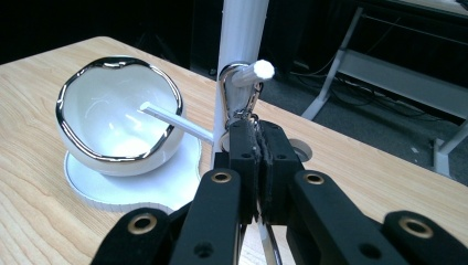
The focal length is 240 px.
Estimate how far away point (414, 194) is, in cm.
32.3
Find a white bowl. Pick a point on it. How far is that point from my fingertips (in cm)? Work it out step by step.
Where the fingertips would meet: pixel (252, 146), depth ≈ 11.2 cm
White bowl: pixel (120, 141), depth ≈ 30.6 cm
Forward = object depth - fingertip depth = 30.6 - 11.2 = 19.4 cm
Right of the fingertips ≈ -15.3 cm
Down from the fingertips ≈ 0.6 cm
Total distance = √(forward² + right² + down²) = √(19.4² + (-15.3)² + 0.6²) = 24.7 cm
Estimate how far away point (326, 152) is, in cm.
36.7
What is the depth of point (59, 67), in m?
0.466
